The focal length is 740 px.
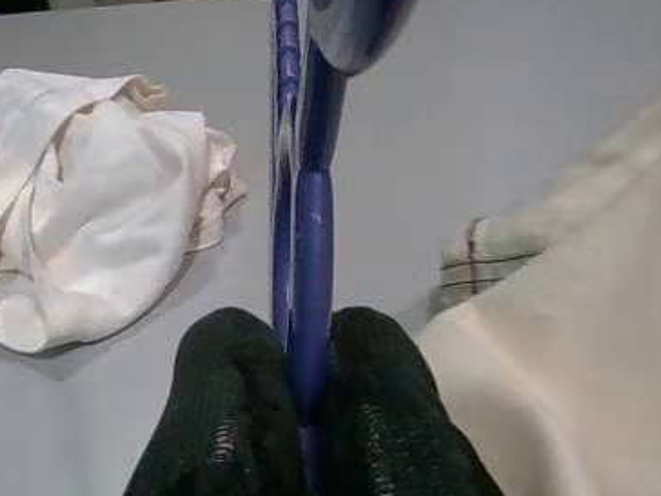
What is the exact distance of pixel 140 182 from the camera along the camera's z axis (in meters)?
0.345

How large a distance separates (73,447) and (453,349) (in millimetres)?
146

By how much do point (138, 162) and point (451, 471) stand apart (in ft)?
1.001

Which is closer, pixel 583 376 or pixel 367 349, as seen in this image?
pixel 367 349

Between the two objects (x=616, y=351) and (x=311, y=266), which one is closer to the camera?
(x=311, y=266)

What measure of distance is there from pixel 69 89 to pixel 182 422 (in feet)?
1.118

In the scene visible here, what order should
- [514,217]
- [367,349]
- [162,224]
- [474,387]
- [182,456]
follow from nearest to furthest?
[182,456]
[367,349]
[474,387]
[514,217]
[162,224]

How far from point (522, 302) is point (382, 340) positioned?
0.119 m

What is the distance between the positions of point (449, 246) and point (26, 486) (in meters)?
0.169

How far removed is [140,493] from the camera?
62mm

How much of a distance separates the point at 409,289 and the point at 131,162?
145mm

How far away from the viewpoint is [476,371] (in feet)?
0.567

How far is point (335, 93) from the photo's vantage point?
0.288 feet

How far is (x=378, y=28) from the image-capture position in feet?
0.212

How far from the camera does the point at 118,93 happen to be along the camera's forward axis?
38.3 centimetres

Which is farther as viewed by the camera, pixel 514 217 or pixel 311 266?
pixel 514 217

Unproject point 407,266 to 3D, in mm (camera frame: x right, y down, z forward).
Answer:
(32, 9, 325)

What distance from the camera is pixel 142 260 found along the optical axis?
334 millimetres

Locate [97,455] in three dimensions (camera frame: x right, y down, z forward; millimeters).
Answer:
(-82, 73, 245)

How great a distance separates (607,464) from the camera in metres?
0.150

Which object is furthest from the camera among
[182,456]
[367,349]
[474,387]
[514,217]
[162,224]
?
[162,224]

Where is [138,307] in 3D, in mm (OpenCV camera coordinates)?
(-85, 27, 314)

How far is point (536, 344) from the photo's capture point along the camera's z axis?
18.2 centimetres
